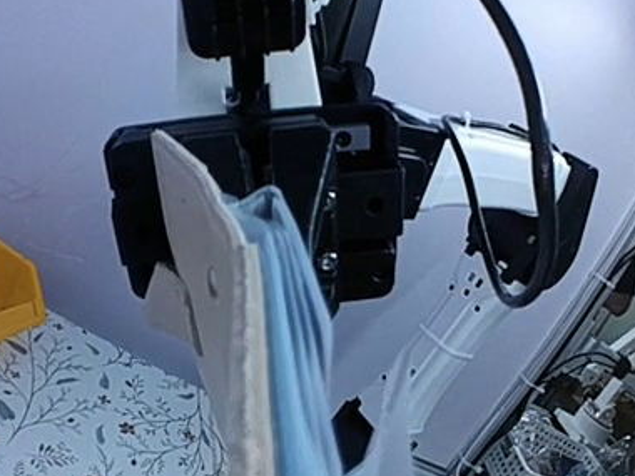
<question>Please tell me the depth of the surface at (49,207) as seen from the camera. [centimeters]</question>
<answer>70.5 cm.</answer>
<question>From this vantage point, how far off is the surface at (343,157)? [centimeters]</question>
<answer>20.0 cm.</answer>
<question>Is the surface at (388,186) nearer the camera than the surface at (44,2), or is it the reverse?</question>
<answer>The surface at (388,186).</answer>
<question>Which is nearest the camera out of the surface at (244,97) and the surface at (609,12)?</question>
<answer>The surface at (244,97).</answer>
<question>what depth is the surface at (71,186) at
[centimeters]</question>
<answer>69.8 cm.</answer>
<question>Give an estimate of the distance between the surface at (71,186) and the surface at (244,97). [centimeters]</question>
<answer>59.3 cm.</answer>
